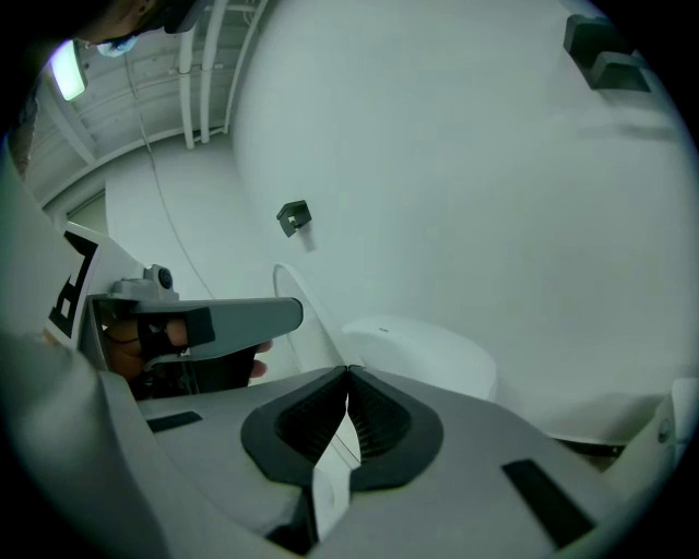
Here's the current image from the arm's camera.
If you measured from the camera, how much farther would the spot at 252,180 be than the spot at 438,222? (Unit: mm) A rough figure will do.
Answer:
About 824mm
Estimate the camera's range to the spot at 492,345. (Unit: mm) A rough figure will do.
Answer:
About 346mm
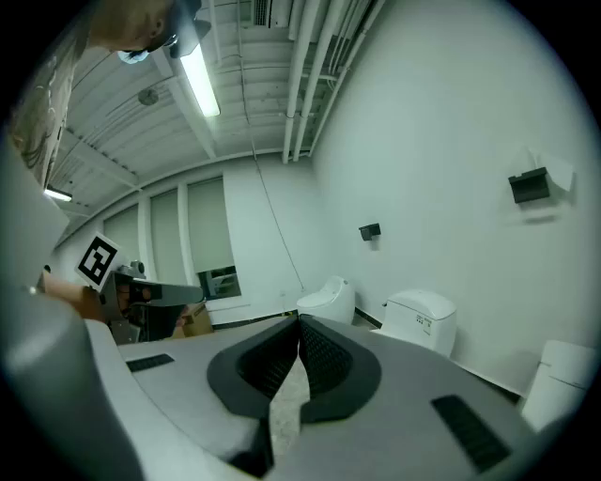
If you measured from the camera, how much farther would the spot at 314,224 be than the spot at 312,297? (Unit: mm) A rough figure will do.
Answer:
About 692mm
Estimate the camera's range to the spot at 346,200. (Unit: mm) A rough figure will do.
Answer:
About 1610mm
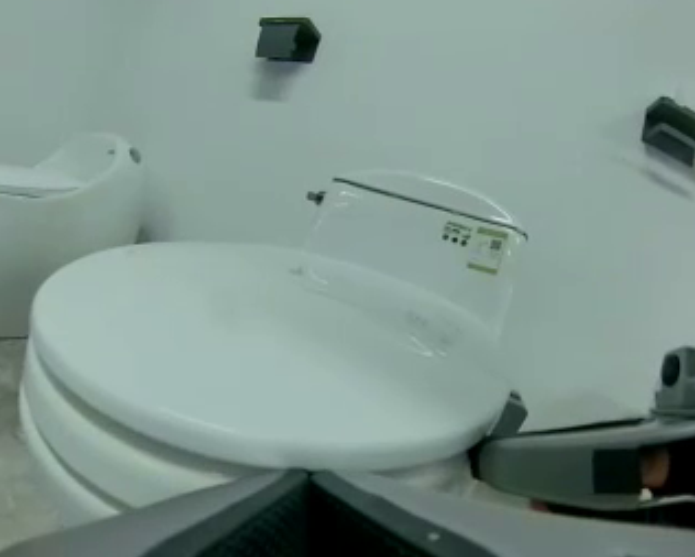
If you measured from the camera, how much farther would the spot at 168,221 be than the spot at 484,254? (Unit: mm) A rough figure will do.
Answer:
About 611mm
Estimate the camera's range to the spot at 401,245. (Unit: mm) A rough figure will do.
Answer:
About 585mm
